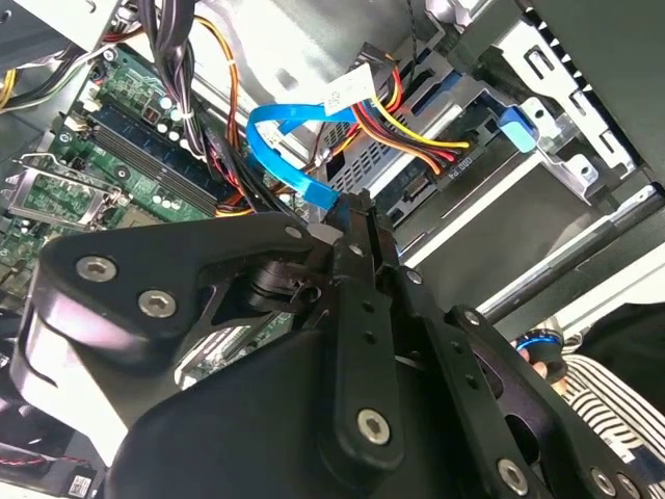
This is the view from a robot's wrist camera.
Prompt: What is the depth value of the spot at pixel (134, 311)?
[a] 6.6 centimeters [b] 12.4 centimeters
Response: a

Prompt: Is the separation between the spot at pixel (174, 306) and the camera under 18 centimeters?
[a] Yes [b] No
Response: a

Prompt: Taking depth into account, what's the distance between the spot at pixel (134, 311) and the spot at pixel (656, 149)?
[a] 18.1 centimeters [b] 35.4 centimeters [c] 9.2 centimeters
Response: a

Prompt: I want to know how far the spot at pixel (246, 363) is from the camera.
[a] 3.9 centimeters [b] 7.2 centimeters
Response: b

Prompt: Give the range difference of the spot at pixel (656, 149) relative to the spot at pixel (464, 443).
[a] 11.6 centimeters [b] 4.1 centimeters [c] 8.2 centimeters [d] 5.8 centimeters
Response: c

